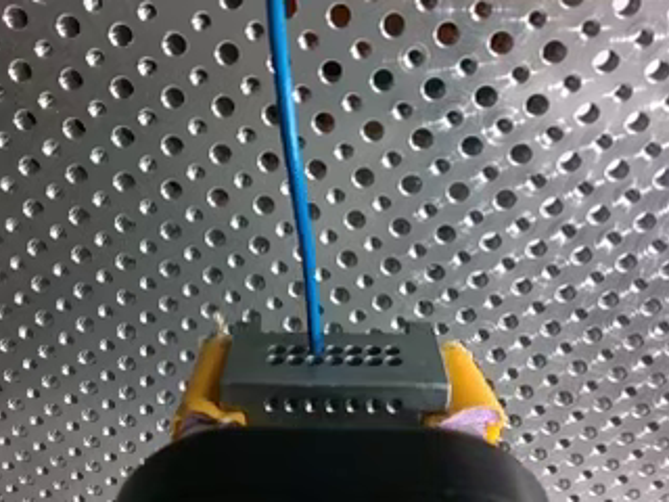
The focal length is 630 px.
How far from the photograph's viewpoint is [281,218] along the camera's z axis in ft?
0.90

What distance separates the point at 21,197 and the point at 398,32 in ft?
0.57

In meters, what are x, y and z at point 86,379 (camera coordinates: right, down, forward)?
(-0.129, 0.067, 0.326)

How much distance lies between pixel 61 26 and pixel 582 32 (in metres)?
0.19

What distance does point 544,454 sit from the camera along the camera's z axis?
34.1 cm

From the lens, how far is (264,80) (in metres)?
0.25

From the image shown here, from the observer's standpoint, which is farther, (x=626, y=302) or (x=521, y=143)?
(x=626, y=302)

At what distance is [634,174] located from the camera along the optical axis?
0.26m

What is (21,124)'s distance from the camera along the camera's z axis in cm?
26.1

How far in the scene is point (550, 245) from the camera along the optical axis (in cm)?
27.6

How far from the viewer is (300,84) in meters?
0.25

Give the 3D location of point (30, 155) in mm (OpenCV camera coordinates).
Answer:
(-128, -40, 266)

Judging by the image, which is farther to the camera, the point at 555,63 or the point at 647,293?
the point at 647,293

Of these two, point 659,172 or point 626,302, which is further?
point 626,302

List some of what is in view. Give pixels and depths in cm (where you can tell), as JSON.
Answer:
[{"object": "grey rectangular perforated connector", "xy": [335, 362], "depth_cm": 11.9}, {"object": "thin blue cable", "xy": [293, 166]}]

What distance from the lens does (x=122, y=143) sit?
0.865 feet

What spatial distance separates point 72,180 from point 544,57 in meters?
0.20

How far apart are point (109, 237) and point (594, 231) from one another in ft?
0.70
